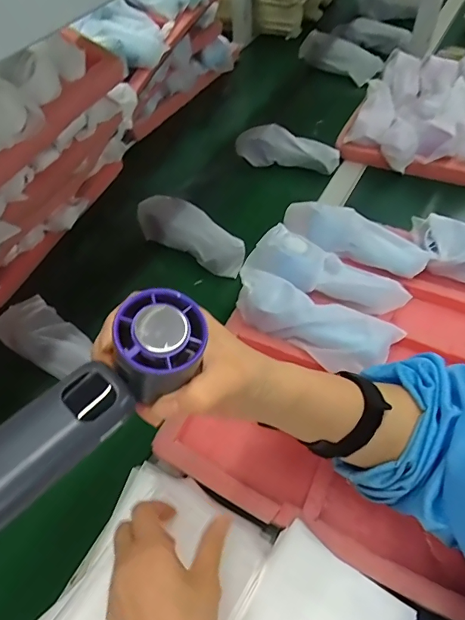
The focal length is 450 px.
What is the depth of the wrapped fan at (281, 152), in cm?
79.2
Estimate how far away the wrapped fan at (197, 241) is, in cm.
66.3
